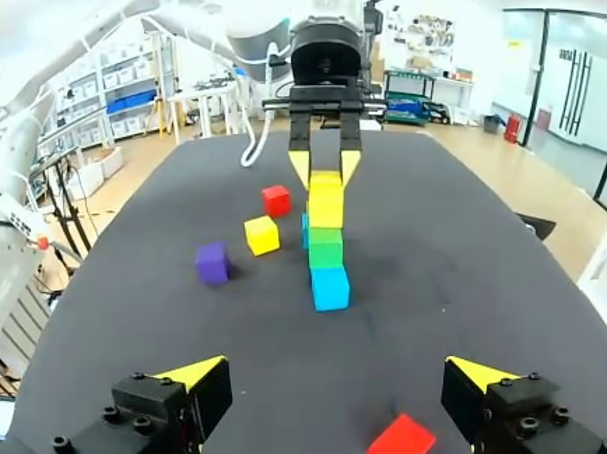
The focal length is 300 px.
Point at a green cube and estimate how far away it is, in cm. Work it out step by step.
Location: (325, 240)
Opposite edges: (325, 228), (325, 267)
Span in the image = 267 - 228 = 39 px
True span ~ 3.5 cm
Distance from the camera = focal length * true span / span in the image = 300 * 3.5 / 39 = 26.9 cm
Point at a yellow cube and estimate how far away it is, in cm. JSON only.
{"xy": [262, 232], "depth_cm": 31.6}
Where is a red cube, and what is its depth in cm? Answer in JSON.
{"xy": [277, 199], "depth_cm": 38.0}
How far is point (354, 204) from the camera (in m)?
0.425
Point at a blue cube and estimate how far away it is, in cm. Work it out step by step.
Location: (330, 285)
Opposite edges: (329, 269), (332, 309)
Span in the image = sqrt((332 - 329)**2 + (309 - 269)**2) = 40 px
True span ~ 3.7 cm
Distance from the camera = focal length * true span / span in the image = 300 * 3.7 / 40 = 27.8 cm
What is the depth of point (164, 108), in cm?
318.9
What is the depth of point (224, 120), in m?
3.348
